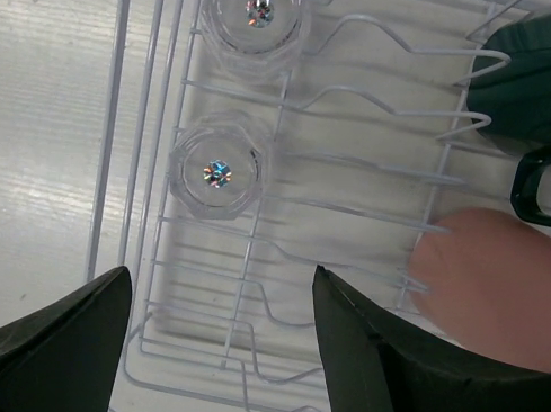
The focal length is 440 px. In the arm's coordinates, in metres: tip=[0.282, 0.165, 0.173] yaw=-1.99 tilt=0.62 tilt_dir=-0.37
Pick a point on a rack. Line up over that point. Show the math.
Rack: pixel (380, 150)
Where the gripper would land: (231, 223)
Error right in the image ≈ 0.095 m
Error up in the image ≈ 0.029 m
Image right, in the arm's axes = (cos(yaw), sin(yaw)) = (cos(-1.99), sin(-1.99)) = (-0.407, -0.913)
Image up, in the arm's axes = (-sin(yaw), cos(yaw)) = (0.913, -0.407)
Move = error right * image right + error up * image up = 0.095 * (-0.407, -0.913) + 0.029 * (0.913, -0.407) = (-0.012, -0.099) m
New position = tip + move = (0.282, 0.165) + (-0.012, -0.099) = (0.270, 0.066) m
Distance to move = sqrt((-0.012)^2 + (-0.099)^2) = 0.100 m
Already lined up (within 0.02 m)? 0.100 >= 0.02, so no
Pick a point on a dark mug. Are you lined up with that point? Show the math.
Dark mug: pixel (533, 97)
Where the gripper would land: (231, 223)
Error right in the image ≈ 0.145 m
Error up in the image ≈ 0.062 m
Image right, in the arm's axes = (cos(yaw), sin(yaw)) = (cos(-1.99), sin(-1.99)) = (-0.407, -0.913)
Image up, in the arm's axes = (-sin(yaw), cos(yaw)) = (0.913, -0.407)
Move = error right * image right + error up * image up = 0.145 * (-0.407, -0.913) + 0.062 * (0.913, -0.407) = (-0.002, -0.158) m
New position = tip + move = (0.282, 0.165) + (-0.002, -0.158) = (0.280, 0.007) m
Distance to move = sqrt((-0.002)^2 + (-0.158)^2) = 0.158 m
Lined up (within 0.02 m)? 0.158 >= 0.02, so no
